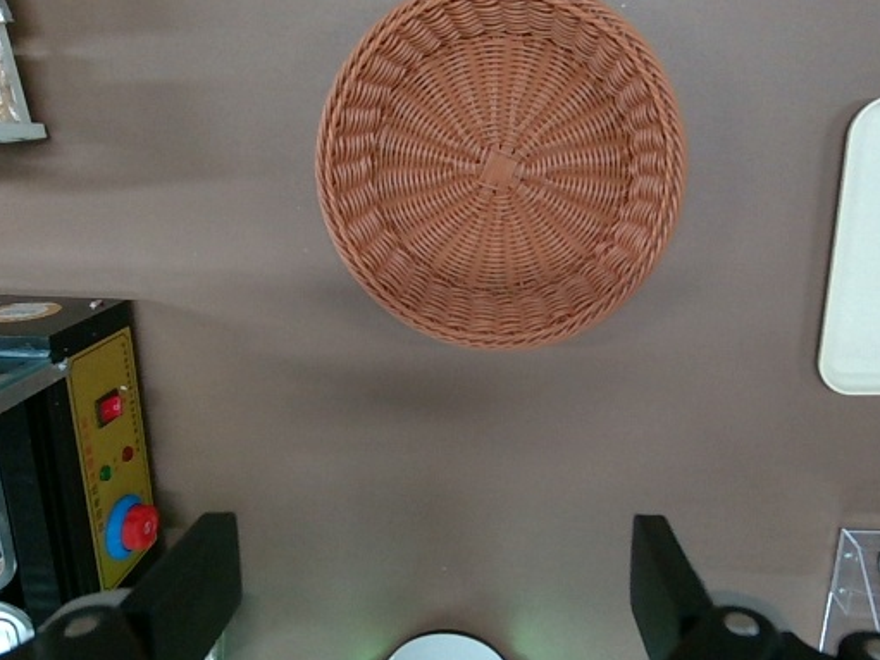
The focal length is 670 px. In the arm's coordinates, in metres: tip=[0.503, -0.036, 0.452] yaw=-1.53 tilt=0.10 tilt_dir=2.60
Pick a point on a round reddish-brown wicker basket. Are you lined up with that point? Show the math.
Round reddish-brown wicker basket: at (501, 157)
Spot straight below the gripper: (499, 248)
Offset right in the picture ≈ 0.003 m
Offset up in the picture ≈ 0.079 m
Picture right, in the arm's axes = (cos(yaw), sin(yaw)) = (cos(-1.53), sin(-1.53)) = (0.041, -0.999)
Picture up, in the arm's axes = (-sin(yaw), cos(yaw)) = (0.999, 0.041)
Move = offset right · picture right + offset up · picture up = 0.003 · (0.041, -0.999) + 0.079 · (0.999, 0.041) = (0.079, 0.000) m
New position = tip + move = (0.503, -0.036) + (0.079, 0.000) = (0.582, -0.036) m
Length of the move = √(0.079² + 0.000²) = 0.079 m
Lined up (within 0.02 m)? 0.079 ≥ 0.02, so no
